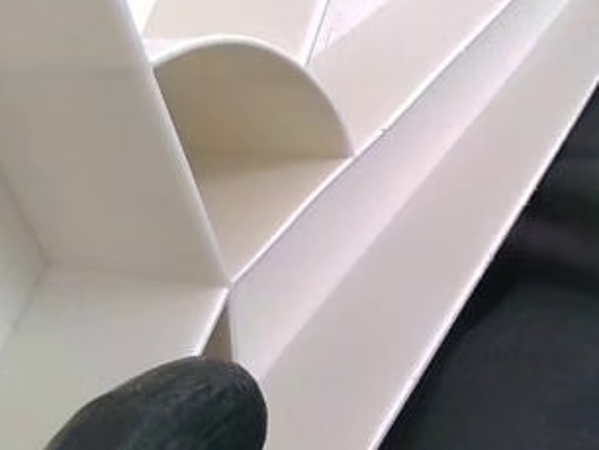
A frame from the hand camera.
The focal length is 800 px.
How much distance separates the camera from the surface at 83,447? About 7.2 centimetres.
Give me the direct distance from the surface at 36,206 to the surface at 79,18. About 4.0 centimetres, straight-line.
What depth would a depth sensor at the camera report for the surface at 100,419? 7.6 centimetres.
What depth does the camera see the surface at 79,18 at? I'd say 9.7 centimetres.
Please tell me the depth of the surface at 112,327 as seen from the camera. 11.7 centimetres from the camera.
